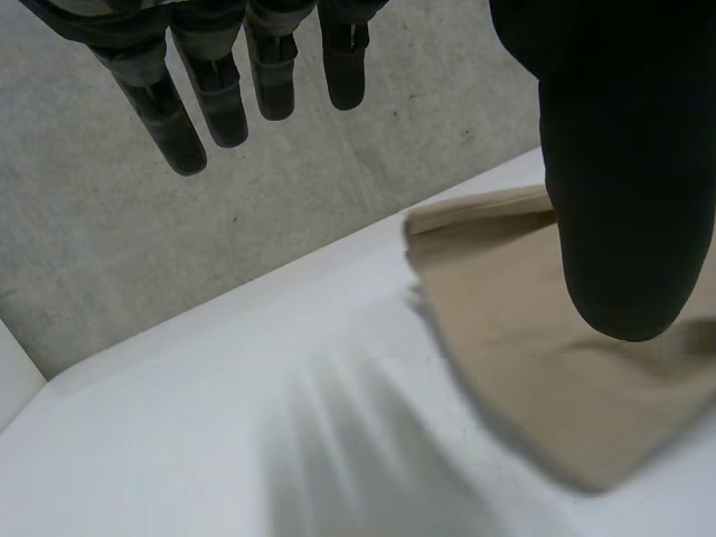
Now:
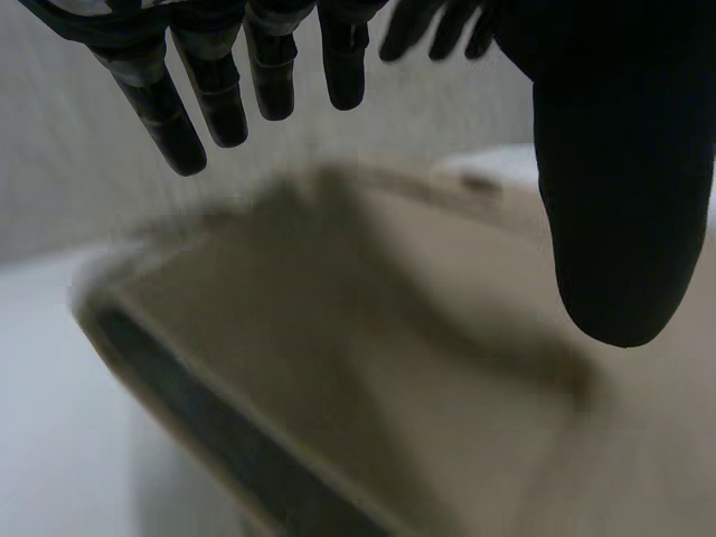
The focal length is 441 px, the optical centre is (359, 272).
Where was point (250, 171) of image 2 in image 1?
[380, 124]
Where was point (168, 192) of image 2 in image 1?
[325, 156]
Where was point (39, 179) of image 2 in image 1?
[242, 167]
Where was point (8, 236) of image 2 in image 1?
[232, 212]
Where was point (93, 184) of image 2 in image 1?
[275, 162]
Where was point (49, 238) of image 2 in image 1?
[256, 208]
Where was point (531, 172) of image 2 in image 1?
hidden
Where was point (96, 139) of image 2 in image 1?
[271, 128]
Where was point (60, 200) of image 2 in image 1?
[257, 179]
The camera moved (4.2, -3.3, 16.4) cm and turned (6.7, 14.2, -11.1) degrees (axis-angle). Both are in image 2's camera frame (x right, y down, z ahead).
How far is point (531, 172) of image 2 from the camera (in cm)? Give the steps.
In image 1: hidden, so can't triangulate
Depth by eye: about 79.2 cm
